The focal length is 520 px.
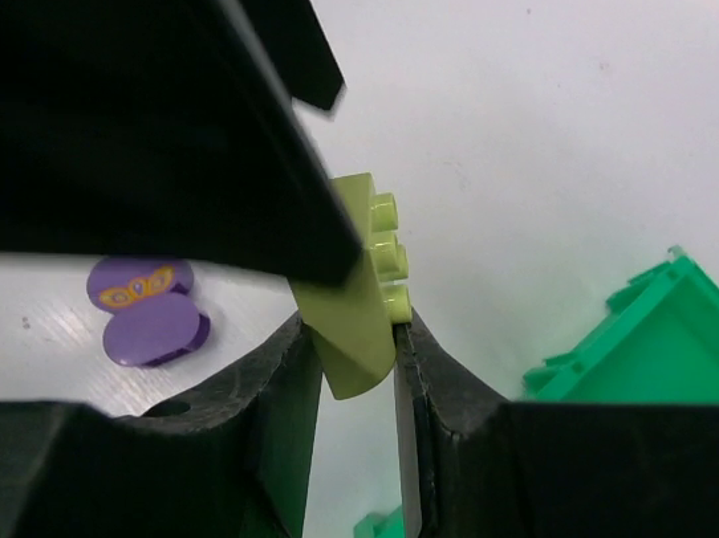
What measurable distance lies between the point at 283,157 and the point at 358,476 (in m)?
0.318

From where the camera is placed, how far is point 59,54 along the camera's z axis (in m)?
0.064

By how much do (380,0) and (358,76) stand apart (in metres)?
0.079

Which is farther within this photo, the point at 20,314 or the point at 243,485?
the point at 20,314

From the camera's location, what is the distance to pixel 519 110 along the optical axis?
1.384 feet

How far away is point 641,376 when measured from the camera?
0.372 m

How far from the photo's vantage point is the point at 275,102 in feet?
0.244

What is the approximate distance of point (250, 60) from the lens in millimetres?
69

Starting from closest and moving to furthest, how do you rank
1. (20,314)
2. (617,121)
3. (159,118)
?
(159,118), (20,314), (617,121)

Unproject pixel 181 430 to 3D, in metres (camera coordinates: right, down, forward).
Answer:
(-0.020, 0.018, 0.060)

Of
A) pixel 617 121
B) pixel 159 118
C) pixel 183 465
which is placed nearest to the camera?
pixel 183 465

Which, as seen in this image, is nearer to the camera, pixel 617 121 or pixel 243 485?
pixel 243 485

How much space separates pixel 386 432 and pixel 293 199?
30.5 centimetres

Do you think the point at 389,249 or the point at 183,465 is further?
the point at 389,249

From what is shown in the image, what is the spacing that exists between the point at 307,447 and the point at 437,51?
39.3cm

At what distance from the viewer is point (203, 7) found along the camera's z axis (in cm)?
6.2

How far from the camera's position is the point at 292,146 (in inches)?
3.09

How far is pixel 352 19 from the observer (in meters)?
0.440

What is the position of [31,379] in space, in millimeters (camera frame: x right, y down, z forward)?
(-226, 76, 365)

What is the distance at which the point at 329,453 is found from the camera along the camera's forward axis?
0.357 m

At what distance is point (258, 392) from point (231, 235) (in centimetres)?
2.6

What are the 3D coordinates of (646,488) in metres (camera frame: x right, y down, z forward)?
(0.017, 0.013, 0.030)

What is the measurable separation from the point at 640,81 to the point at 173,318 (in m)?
0.420
